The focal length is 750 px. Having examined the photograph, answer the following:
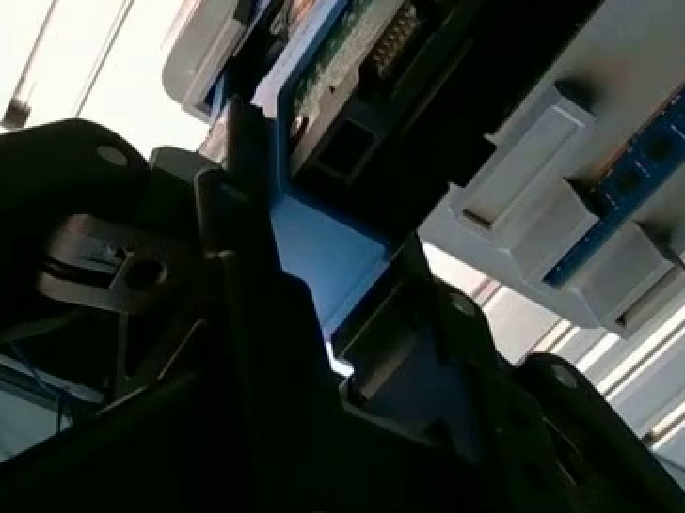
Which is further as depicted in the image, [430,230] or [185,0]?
[430,230]

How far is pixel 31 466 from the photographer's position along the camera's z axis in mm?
63

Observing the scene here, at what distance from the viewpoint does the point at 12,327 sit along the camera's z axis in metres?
0.095

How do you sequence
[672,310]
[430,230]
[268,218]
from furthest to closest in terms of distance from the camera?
1. [672,310]
2. [430,230]
3. [268,218]

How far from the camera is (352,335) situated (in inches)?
5.26

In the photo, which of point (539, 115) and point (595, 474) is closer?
point (595, 474)

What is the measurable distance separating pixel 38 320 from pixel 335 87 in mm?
57

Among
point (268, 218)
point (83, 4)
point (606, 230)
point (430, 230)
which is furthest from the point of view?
point (430, 230)

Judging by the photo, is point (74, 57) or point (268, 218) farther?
point (74, 57)

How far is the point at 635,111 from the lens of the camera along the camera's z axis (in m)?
0.275

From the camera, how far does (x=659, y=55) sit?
264mm

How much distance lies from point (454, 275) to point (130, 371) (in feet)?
0.729

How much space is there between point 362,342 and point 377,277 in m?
0.015

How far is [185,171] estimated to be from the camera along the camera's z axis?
117 millimetres

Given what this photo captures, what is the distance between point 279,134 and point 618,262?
208 mm

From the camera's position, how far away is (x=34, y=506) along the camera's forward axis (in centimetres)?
6.0

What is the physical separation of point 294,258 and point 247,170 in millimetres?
16

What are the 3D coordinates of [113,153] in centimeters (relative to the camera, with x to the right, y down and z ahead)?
(-3.4, -1.5, 10.7)

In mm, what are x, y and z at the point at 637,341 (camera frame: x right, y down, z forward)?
(126, 36, 339)

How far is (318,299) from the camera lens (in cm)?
12.7

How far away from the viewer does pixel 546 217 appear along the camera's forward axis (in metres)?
0.288

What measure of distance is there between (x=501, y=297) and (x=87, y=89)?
18.7 cm

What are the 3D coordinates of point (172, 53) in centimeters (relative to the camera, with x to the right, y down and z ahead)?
(-6.0, -7.1, 25.4)
